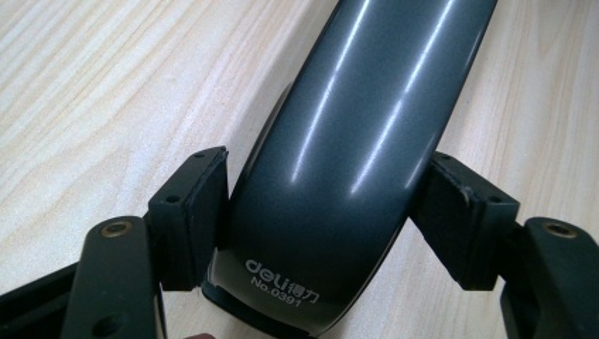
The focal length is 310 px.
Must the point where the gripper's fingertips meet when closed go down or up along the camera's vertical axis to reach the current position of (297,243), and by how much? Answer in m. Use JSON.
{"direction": "down", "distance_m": 0.017}

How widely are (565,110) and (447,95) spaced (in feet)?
0.462

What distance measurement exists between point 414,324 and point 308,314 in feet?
0.216

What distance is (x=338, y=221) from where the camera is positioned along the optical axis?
0.258ft

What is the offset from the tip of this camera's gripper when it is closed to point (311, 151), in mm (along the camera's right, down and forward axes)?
(-7, -7, -31)

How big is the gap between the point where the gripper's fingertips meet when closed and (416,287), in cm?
6.6

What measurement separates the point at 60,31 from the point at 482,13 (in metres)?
0.183

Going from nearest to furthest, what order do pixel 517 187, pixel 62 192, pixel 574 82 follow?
pixel 62 192
pixel 517 187
pixel 574 82

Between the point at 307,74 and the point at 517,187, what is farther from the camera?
the point at 517,187

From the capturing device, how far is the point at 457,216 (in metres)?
0.078

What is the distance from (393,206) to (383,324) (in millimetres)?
70

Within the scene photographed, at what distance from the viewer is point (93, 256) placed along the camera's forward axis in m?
0.060

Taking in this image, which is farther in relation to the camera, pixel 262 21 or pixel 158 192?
pixel 262 21

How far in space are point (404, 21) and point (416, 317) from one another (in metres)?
0.113

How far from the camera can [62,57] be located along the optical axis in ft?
0.477

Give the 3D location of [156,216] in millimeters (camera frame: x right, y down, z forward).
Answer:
(-33, 11, 70)

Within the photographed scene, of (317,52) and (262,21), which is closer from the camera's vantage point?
(317,52)

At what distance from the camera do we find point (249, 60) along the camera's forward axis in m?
0.158

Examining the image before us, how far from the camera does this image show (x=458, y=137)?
0.517 feet

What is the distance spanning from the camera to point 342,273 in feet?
0.264

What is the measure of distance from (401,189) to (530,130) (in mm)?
131

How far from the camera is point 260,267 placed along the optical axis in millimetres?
82

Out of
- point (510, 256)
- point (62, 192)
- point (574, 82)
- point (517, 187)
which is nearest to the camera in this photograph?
point (510, 256)

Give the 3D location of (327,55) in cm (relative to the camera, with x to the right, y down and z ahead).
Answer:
(0.8, -3.2, 8.6)

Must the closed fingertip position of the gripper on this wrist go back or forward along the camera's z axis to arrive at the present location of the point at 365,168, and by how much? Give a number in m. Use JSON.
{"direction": "back", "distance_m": 0.032}

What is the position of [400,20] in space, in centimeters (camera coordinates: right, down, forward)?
(2.8, -4.2, 8.5)

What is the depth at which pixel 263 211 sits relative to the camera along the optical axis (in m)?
0.081
